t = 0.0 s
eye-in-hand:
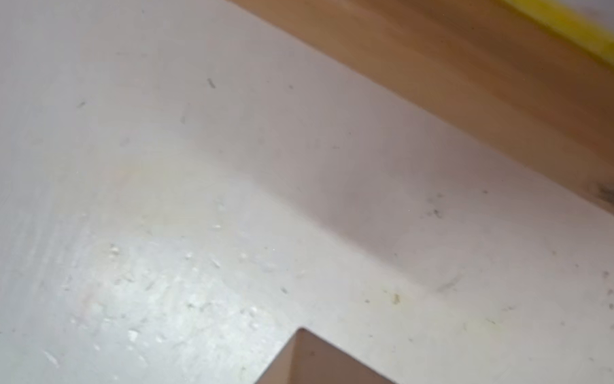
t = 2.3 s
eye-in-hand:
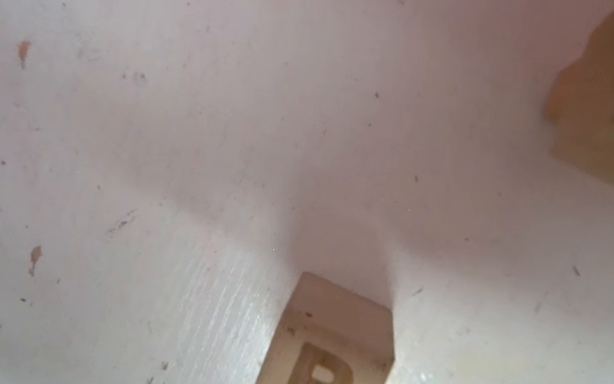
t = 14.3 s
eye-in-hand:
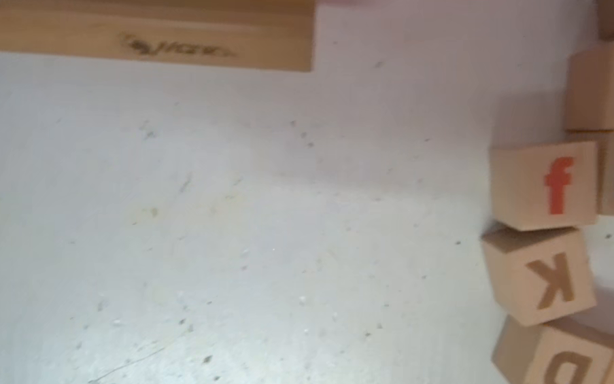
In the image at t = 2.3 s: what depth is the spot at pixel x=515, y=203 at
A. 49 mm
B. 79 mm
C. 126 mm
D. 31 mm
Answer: C
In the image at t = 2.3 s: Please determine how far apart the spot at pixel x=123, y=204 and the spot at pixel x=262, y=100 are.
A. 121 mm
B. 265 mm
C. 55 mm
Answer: C
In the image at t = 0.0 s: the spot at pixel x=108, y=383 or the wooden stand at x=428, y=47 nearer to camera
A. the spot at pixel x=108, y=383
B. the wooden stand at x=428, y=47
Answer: B
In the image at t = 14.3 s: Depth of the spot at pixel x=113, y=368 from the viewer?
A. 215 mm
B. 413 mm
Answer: A
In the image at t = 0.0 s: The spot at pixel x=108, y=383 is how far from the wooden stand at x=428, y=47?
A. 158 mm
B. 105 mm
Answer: A
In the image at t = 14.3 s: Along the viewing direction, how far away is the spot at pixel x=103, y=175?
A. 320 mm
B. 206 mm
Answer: B
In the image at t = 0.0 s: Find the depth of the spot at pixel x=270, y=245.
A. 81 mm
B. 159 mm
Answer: B
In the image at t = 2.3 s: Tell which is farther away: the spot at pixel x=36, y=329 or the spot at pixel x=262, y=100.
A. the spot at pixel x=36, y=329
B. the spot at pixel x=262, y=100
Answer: A
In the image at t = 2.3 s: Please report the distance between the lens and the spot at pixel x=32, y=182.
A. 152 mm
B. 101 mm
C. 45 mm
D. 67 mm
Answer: A
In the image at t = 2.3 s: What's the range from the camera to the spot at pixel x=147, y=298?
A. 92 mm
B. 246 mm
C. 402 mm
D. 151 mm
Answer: D
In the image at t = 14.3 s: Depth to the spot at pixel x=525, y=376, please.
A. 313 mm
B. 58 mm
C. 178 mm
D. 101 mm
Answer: C
